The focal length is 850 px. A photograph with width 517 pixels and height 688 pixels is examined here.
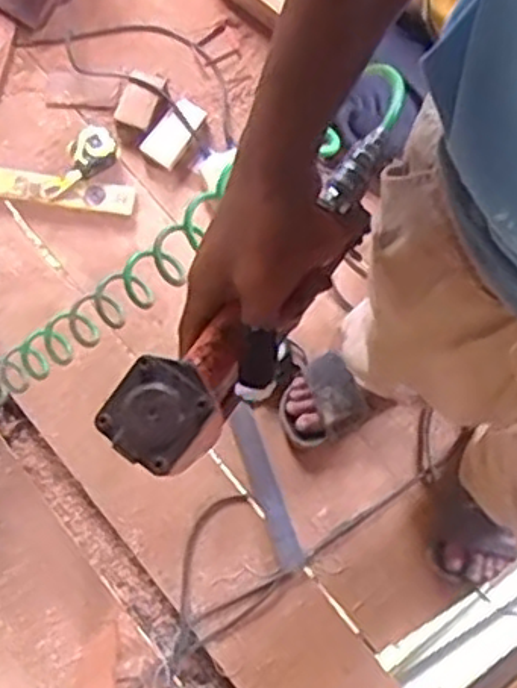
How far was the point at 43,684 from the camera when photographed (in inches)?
49.30

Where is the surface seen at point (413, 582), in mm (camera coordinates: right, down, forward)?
(227, 357, 1321)

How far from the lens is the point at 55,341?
1.022m

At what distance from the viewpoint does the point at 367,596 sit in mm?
1310

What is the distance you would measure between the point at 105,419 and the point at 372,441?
913 millimetres

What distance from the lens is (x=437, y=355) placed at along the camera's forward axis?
652mm

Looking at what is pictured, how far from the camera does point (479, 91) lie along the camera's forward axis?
451 mm

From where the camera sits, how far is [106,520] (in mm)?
1308

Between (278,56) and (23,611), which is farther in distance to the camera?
(23,611)

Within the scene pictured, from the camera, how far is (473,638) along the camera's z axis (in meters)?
1.752

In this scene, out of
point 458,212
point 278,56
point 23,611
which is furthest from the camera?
point 23,611

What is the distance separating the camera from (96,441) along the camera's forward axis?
4.343 feet

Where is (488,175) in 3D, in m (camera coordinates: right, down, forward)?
(0.116, -0.087, 0.448)

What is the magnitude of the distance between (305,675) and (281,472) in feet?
0.980

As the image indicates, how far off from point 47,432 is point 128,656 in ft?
1.168

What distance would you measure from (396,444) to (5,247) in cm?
69.6

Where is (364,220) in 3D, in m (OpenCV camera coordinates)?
(0.077, -0.093, 0.644)

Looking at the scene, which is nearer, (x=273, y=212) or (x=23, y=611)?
(x=273, y=212)

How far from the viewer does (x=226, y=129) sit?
1.398 m

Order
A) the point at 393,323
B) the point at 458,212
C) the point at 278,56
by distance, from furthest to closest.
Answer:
the point at 393,323 → the point at 458,212 → the point at 278,56

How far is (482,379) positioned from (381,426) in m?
0.734

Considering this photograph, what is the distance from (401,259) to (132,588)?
2.837 feet
